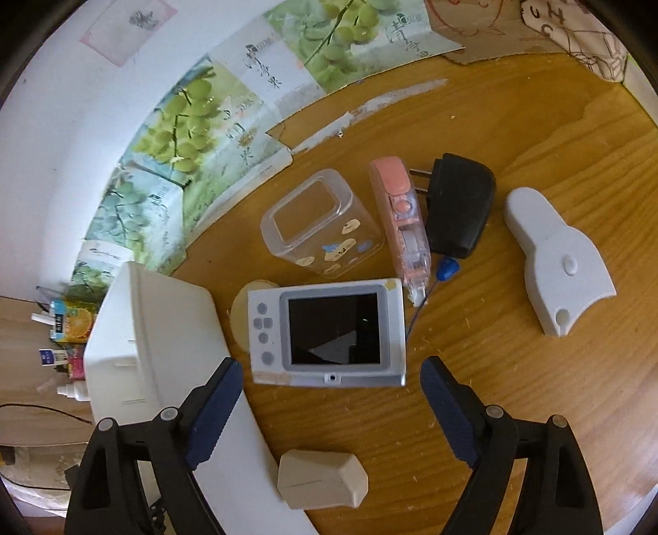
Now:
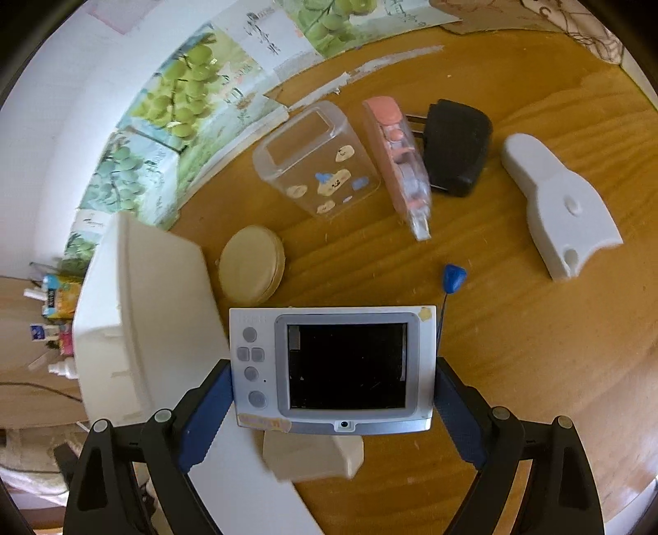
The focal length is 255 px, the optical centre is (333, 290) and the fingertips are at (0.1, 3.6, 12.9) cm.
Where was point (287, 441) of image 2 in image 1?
[299, 473]
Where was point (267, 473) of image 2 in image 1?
[281, 502]
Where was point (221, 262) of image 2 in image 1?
[232, 313]
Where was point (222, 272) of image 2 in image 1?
[233, 322]
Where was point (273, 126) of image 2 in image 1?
[277, 170]
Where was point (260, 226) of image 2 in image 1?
[269, 281]
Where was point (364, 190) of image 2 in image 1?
[368, 251]
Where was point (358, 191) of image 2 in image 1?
[363, 253]
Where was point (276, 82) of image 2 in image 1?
[278, 118]
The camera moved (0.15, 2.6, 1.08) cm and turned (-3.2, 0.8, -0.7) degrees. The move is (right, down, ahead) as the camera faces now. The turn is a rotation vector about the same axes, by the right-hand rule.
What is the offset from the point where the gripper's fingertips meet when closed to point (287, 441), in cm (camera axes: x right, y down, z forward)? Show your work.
Same point in image 1: (299, 473)
Lens distortion: too large to triangulate
Estimated depth: about 12.7 cm
Right of the camera: about -2.7 cm
Down from the camera: about 8.7 cm
From the fingertips = (right, down, depth) - fingertips = (-2.7, 8.7, 12.7) - (0.1, 3.6, 12.9) = (-2.8, 5.1, -0.2) cm
Between the fingers? no
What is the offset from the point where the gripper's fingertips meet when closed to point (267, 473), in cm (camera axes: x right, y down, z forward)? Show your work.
Same point in image 1: (281, 502)
Lens distortion: too large to triangulate
Estimated depth: about 13.6 cm
Right of the camera: about -4.4 cm
Down from the camera: about 12.3 cm
From the fingertips = (right, down, depth) - fingertips = (-4.4, 12.3, 13.6) - (0.1, 3.6, 12.9) = (-4.5, 8.7, 0.7) cm
Between the fingers? no
